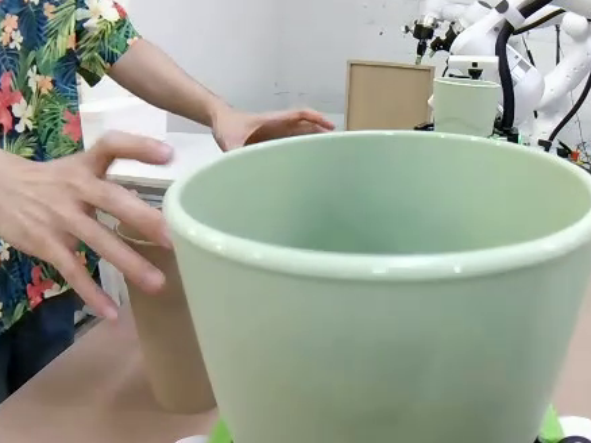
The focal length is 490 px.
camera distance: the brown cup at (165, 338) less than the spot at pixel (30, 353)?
yes
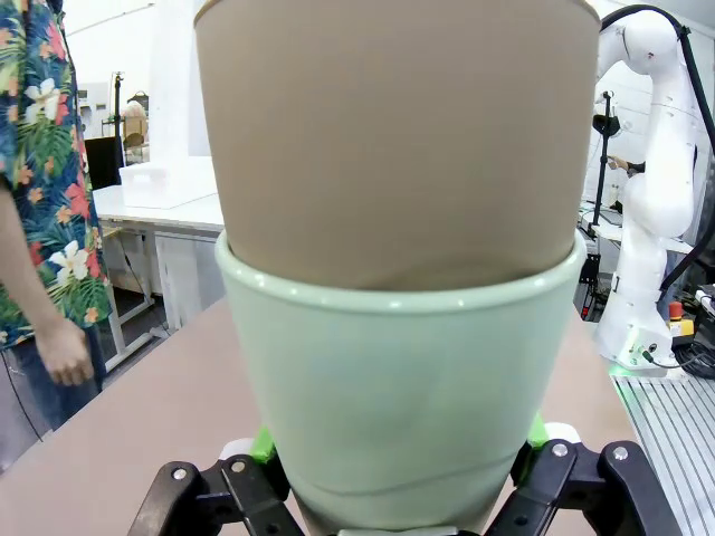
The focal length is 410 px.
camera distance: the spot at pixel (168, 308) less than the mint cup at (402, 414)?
no
